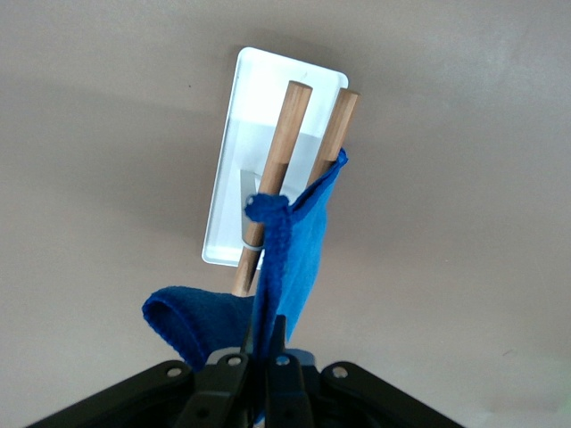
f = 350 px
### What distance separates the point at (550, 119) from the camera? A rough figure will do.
around 39 cm

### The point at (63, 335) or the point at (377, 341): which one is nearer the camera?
the point at (63, 335)

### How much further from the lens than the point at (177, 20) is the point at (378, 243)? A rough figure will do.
around 15 cm

